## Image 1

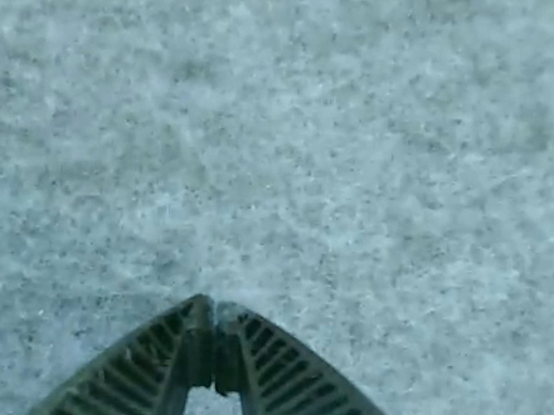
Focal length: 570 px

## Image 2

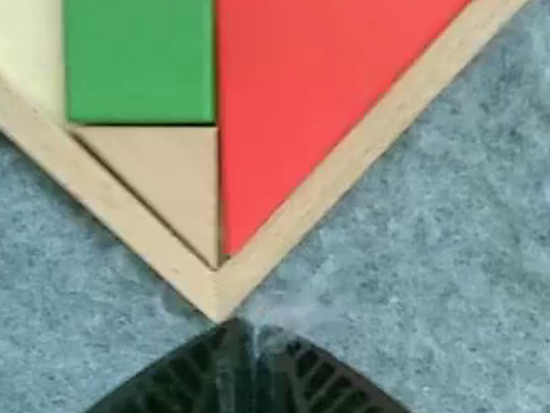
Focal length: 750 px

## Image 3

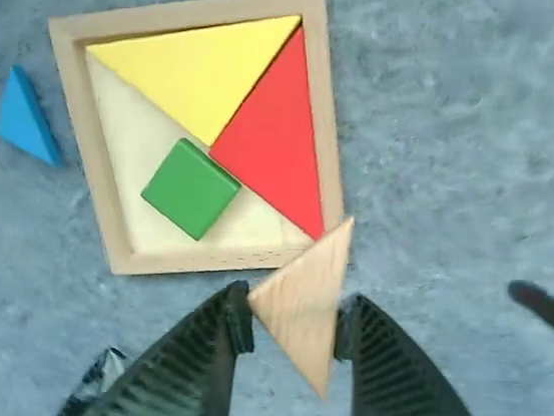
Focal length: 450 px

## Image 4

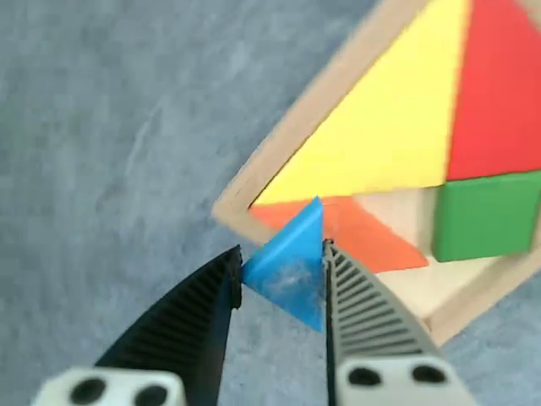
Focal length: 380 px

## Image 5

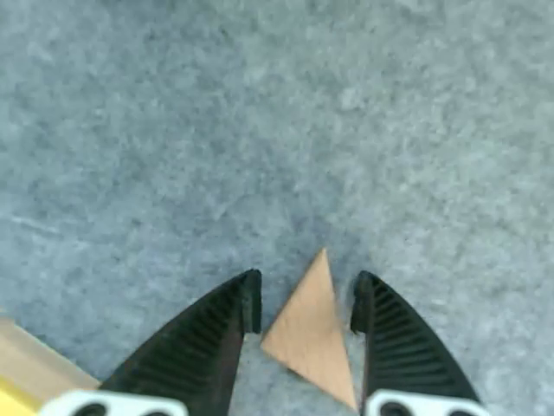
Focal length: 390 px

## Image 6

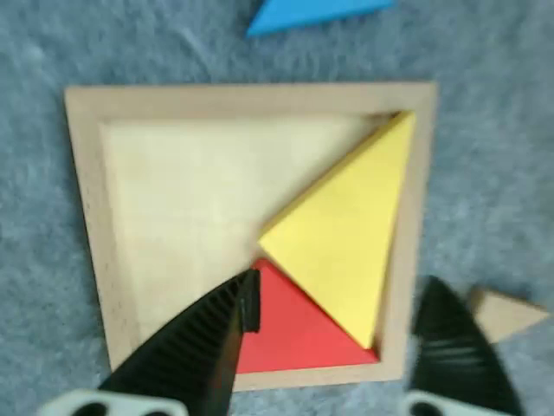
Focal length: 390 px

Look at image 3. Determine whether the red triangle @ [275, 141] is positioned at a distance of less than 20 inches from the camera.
Yes.
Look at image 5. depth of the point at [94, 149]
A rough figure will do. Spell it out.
Five inches.
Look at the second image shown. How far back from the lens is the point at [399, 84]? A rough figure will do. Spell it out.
Seven inches.
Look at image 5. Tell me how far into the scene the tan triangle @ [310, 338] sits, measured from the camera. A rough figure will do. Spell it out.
Five inches.
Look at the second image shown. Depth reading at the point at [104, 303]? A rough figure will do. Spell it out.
Eight inches.
